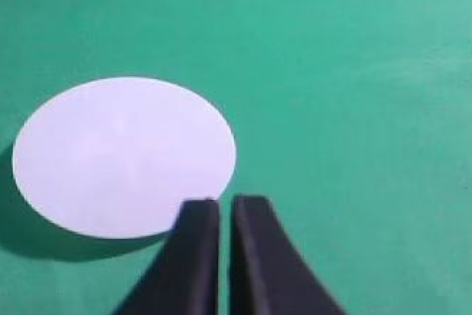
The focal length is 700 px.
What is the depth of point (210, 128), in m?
0.395
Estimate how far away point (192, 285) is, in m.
0.088
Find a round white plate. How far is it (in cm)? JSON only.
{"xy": [111, 154], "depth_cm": 38.0}
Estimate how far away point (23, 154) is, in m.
0.375
